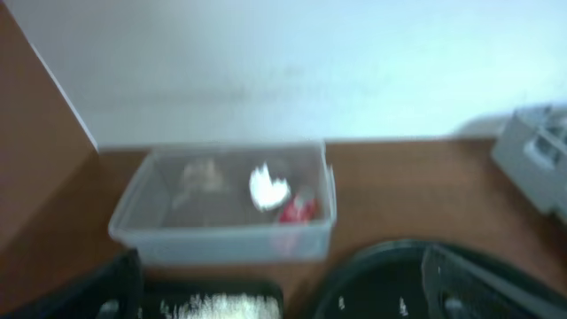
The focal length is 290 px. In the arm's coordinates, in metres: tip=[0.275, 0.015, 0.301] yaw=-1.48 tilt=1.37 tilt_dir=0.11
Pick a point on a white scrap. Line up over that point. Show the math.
White scrap: at (270, 191)
Spot straight below the gripper: below the picture
Error right in the picture ≈ -0.050 m
Error up in the picture ≈ 0.317 m
Picture right, in the arm's axes = (cos(yaw), sin(yaw)) = (cos(-1.48), sin(-1.48)) = (0.091, -0.996)
Picture up, in the arm's axes = (-sin(yaw), cos(yaw)) = (0.996, 0.091)
Move = error right * picture right + error up * picture up = -0.050 * (0.091, -0.996) + 0.317 * (0.996, 0.091) = (0.311, 0.079) m
Target = tip + move = (0.275, 0.015) + (0.311, 0.079) = (0.586, 0.094) m
Length of the move = sqrt(0.311^2 + 0.079^2) = 0.321 m
Lined up before moving (within 0.02 m)? 0.321 >= 0.02, so no
